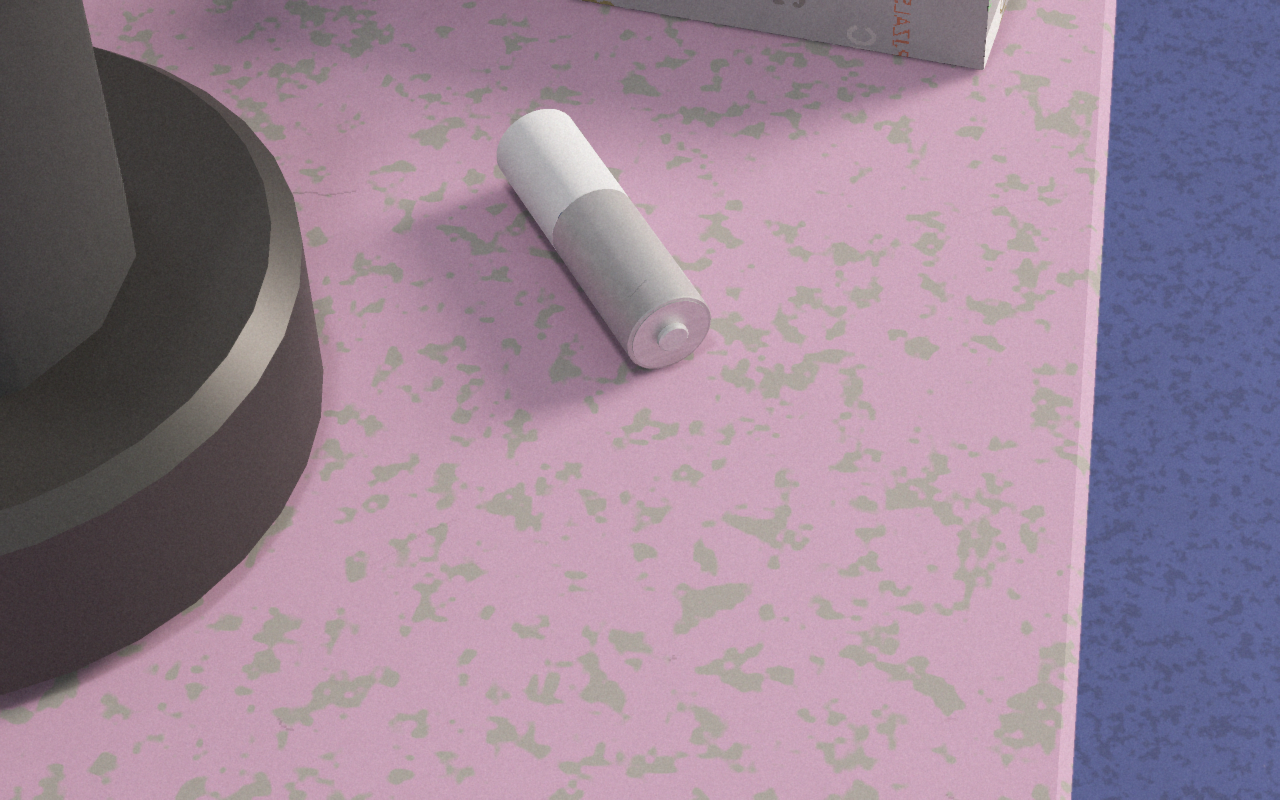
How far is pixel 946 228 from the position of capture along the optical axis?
1.436 ft

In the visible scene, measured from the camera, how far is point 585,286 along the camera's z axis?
1.378ft

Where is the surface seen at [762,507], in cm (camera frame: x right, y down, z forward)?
(1.8, 1.6, 39.7)

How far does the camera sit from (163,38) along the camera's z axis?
477 millimetres

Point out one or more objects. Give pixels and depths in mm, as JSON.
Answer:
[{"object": "battery", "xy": [603, 239], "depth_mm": 418}]

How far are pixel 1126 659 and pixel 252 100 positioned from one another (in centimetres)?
105.9

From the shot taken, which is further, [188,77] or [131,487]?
[188,77]

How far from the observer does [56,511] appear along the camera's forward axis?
0.356m

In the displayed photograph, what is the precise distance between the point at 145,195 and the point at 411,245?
5.5 cm

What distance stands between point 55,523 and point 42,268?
3.4cm

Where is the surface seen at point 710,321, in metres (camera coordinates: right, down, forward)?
(0.011, -0.012, 0.415)

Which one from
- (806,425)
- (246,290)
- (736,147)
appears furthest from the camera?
(736,147)

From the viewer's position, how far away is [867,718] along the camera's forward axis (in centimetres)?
37.0

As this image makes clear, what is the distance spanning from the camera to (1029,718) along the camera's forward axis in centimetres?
36.9

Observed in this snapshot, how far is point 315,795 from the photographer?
36.4cm

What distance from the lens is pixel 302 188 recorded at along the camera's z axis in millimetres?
449

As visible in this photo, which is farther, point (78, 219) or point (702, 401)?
point (702, 401)
